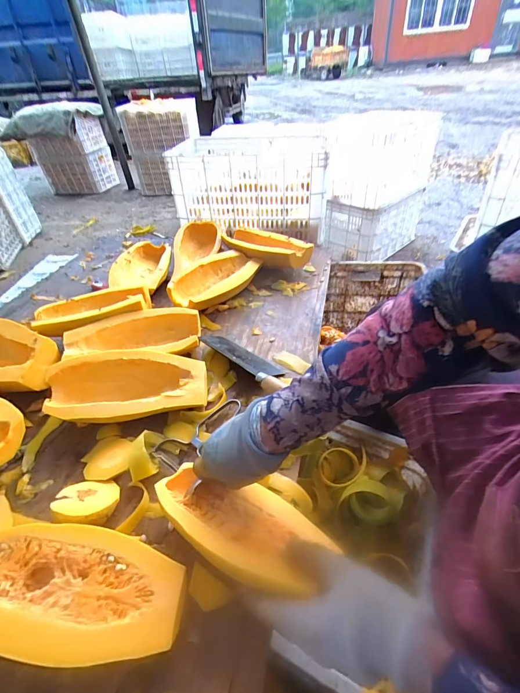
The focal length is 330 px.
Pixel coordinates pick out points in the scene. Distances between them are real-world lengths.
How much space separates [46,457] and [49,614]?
0.24m

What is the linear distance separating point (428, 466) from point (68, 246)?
2.32m

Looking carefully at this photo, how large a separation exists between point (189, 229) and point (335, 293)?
0.55 m

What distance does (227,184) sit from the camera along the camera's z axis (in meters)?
1.10

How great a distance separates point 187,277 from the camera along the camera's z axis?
30.54 inches

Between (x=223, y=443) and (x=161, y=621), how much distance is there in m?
0.17

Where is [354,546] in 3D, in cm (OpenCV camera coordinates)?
(14.4, 30.3, 50.3)

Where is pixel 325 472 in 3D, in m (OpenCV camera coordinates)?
(0.115, 0.222, 0.585)

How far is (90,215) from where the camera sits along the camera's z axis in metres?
2.48

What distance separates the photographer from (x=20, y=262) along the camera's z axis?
193.3 centimetres

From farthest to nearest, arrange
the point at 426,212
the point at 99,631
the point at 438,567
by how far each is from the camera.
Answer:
1. the point at 426,212
2. the point at 438,567
3. the point at 99,631

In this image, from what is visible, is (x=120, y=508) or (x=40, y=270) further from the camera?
(x=40, y=270)

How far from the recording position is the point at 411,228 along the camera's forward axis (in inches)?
70.19

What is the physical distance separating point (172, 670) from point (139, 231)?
7.259ft

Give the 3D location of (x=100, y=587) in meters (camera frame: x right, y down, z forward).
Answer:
(-0.158, 0.238, 0.328)

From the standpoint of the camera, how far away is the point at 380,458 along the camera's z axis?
2.077ft

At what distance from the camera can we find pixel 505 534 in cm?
28.4

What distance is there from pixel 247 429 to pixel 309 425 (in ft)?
0.22

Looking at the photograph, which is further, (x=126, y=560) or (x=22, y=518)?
(x=22, y=518)

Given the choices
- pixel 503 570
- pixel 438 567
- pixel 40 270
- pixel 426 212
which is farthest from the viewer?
pixel 426 212

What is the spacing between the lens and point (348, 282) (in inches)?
45.82

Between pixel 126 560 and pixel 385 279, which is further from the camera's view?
pixel 385 279

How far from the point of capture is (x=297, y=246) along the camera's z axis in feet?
2.84
